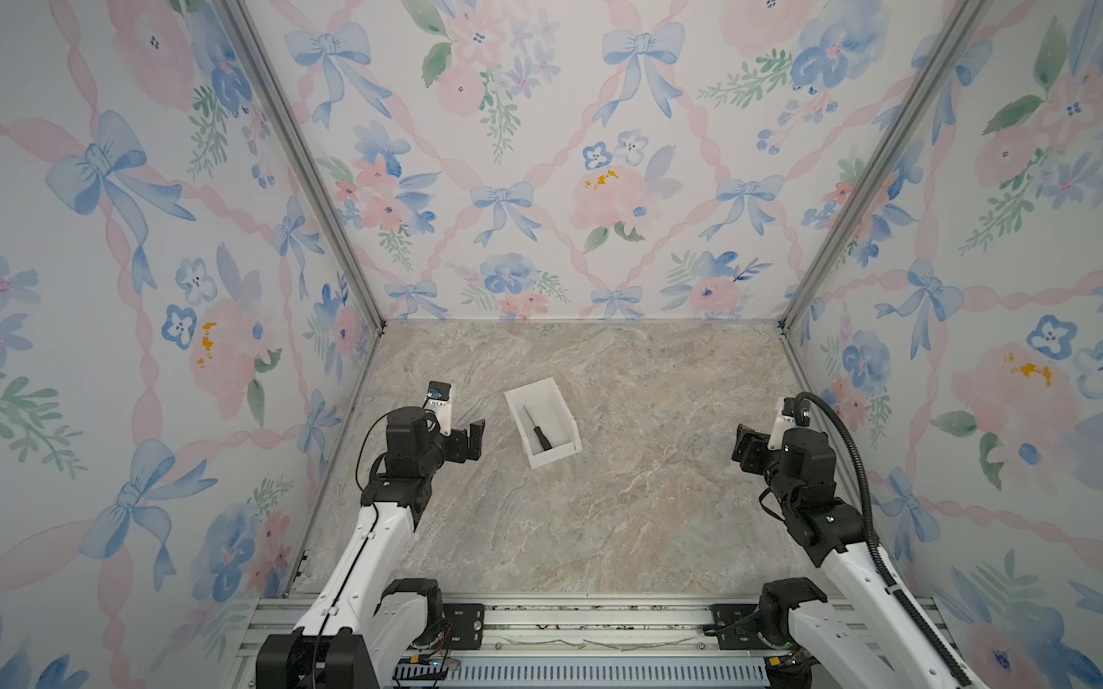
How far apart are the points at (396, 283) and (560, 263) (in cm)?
44.7
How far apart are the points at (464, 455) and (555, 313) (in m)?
0.594
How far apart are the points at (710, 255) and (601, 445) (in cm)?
55.6
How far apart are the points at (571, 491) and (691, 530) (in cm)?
25.5
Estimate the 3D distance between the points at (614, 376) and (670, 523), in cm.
38.7
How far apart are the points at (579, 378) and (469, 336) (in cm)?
33.6
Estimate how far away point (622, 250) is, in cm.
108.0
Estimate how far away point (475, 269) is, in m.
1.127
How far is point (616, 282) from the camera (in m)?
1.162
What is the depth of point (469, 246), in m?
1.072
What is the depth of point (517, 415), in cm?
94.2
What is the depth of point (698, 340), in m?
1.188
